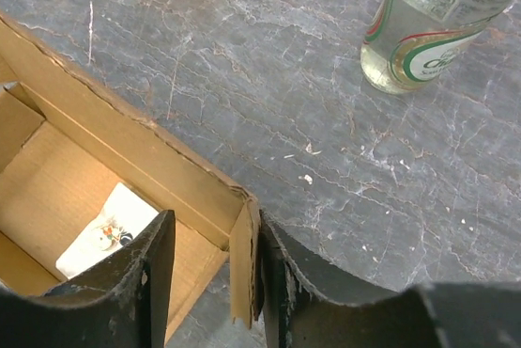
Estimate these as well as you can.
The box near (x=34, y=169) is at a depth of 28.3 cm.
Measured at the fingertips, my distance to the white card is 13.4 cm.
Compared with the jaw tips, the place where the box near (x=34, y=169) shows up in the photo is higher.
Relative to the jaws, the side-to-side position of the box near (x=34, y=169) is 14.0 cm to the left.
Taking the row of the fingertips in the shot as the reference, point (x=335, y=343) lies below it.
